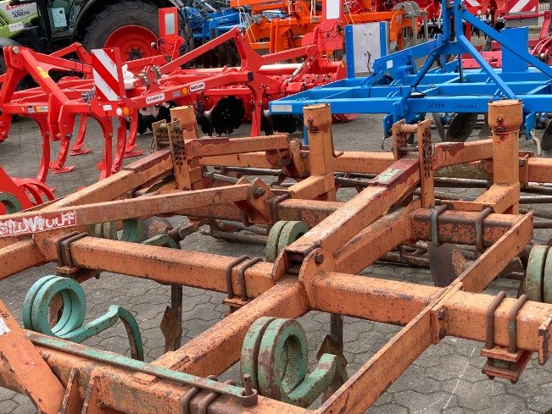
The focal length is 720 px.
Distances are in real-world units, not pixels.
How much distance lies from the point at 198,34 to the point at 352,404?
33.8 ft

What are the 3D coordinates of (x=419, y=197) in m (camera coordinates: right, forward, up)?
(0.59, 3.05, 0.04)

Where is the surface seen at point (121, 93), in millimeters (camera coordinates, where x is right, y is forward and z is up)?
(-1187, 5527, 873)

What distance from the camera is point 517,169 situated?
3.09 meters

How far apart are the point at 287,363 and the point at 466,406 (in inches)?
50.8

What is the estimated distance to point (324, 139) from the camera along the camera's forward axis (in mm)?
3498

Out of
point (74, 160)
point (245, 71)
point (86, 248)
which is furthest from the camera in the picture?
point (74, 160)

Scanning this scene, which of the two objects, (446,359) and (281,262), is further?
(446,359)

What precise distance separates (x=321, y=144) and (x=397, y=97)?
2072mm

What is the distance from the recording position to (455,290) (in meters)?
2.23

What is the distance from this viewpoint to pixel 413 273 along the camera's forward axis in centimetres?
429

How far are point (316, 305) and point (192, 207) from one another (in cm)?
73

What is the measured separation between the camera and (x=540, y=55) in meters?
7.42

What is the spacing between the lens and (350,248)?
2.68 m

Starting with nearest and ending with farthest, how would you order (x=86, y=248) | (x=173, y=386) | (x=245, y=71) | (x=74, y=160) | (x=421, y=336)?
(x=173, y=386)
(x=421, y=336)
(x=86, y=248)
(x=245, y=71)
(x=74, y=160)

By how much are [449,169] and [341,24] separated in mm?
3893

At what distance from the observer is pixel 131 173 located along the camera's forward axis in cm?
338

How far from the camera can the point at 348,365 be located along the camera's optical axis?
11.2ft

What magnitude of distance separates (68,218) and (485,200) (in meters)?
1.64

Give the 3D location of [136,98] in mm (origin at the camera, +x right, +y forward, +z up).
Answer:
(-1082, 5560, 838)

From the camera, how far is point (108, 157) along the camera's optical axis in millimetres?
6062

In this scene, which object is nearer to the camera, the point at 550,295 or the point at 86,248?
the point at 550,295

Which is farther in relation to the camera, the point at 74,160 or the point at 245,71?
the point at 74,160
